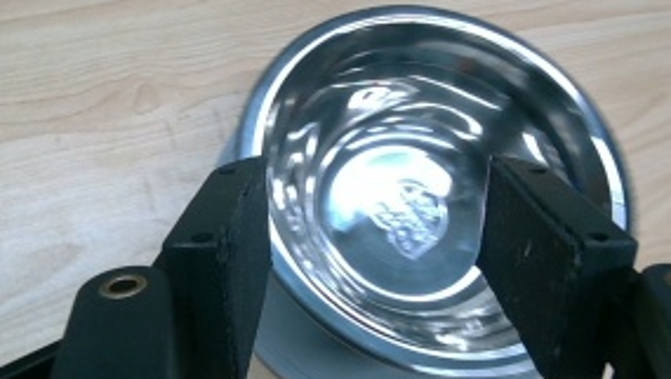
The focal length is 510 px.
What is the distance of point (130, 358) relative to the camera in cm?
6.1

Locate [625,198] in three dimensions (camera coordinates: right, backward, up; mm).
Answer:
(101, -174, -3)

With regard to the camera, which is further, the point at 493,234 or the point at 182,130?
the point at 182,130

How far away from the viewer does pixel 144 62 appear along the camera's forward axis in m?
0.23

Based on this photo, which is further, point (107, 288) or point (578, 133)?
point (578, 133)

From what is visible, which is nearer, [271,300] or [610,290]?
[610,290]

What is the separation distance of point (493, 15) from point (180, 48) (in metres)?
0.17

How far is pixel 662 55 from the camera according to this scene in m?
0.29

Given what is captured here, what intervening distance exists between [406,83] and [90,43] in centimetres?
14.0

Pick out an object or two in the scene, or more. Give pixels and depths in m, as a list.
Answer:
- bowl (427, 205): 0.218 m

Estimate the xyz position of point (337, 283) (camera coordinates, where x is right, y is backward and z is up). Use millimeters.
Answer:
(1, -191, -36)

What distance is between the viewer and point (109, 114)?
0.710 feet

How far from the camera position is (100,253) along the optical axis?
0.625 ft

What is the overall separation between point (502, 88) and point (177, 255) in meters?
0.16

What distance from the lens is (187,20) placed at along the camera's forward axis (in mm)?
245

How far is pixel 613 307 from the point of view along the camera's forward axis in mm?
79

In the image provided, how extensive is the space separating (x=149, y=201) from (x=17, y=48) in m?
0.09

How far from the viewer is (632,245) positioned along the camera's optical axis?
0.248 ft
